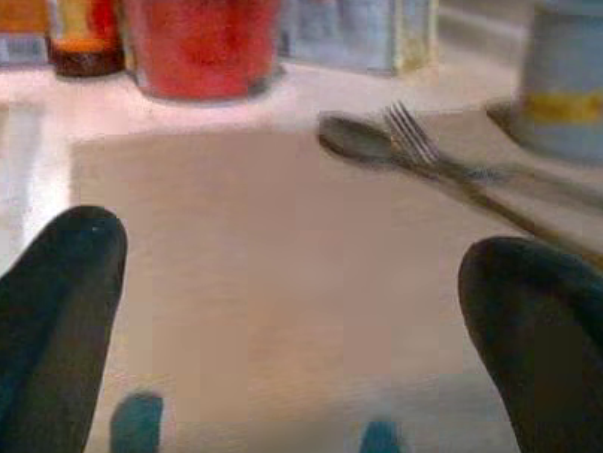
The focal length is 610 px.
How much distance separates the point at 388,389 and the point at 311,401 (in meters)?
0.024

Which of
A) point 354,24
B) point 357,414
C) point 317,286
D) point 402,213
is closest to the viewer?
point 357,414

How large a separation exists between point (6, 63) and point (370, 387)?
456mm

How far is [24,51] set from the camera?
0.494 metres

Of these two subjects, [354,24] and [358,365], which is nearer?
[358,365]

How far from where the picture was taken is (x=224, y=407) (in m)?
0.169

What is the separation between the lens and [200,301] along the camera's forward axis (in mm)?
210

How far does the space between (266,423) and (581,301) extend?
0.114 m

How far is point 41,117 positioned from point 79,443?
0.347 metres

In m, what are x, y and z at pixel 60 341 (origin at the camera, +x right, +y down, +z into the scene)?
(-0.028, 0.013, 0.068)

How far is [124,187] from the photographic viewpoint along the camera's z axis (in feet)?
0.954

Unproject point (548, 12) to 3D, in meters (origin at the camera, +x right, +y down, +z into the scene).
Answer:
(0.126, -0.109, 0.317)

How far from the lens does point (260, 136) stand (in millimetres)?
359

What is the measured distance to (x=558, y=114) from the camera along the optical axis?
0.328m

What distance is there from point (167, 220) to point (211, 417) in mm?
115

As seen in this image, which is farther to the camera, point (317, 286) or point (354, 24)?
point (354, 24)

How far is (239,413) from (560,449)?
0.105m

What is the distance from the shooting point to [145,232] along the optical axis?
252mm

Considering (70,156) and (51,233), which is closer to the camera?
(51,233)

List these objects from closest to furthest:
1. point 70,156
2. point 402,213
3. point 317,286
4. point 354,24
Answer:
point 317,286
point 402,213
point 70,156
point 354,24

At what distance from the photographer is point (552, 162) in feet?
1.104

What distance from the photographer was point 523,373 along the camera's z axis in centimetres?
8.9

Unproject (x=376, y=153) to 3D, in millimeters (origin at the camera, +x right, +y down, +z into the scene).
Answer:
(40, -39, 327)
